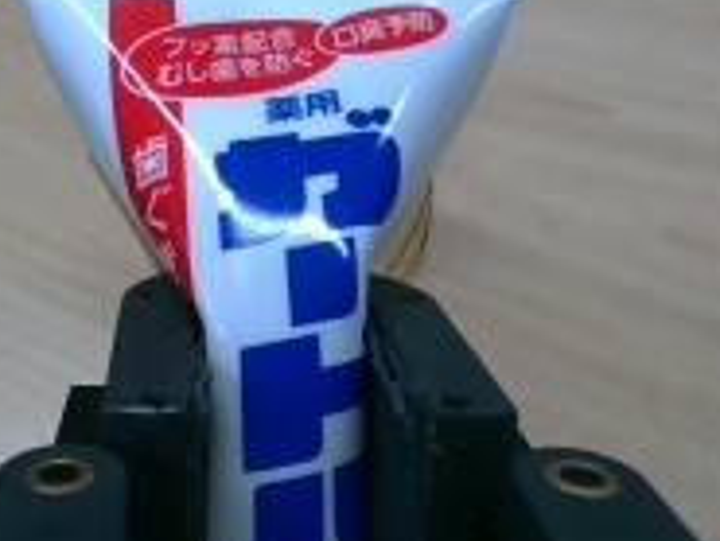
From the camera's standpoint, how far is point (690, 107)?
34.1 cm

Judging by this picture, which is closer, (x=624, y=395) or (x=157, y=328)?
(x=157, y=328)

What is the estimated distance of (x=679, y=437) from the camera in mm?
253

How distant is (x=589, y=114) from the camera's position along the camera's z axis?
13.46 inches

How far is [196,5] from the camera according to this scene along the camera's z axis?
0.09 m

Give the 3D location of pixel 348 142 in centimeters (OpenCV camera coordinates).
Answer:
(-0.2, -1.4, 9.3)

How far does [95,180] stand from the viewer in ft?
1.11

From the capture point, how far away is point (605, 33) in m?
0.37

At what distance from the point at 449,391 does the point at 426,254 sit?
0.729 ft

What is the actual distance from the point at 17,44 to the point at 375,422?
38.4cm

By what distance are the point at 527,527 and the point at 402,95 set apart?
4.9cm

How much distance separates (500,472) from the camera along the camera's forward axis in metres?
0.08

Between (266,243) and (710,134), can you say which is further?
(710,134)

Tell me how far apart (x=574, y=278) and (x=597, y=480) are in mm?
222

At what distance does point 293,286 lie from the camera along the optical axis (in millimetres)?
89

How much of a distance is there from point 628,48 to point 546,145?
6.6 cm

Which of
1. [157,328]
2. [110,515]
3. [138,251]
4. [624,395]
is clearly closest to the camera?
[110,515]

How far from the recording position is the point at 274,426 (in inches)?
3.45

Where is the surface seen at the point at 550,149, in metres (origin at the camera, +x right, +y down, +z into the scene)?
(0.068, -0.044, 0.331)

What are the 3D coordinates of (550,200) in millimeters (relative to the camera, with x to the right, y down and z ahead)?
(65, -24, 314)

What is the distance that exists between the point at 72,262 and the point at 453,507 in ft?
0.86

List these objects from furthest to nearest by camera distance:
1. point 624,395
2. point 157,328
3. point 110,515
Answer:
1. point 624,395
2. point 157,328
3. point 110,515

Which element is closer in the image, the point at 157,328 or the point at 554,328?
the point at 157,328
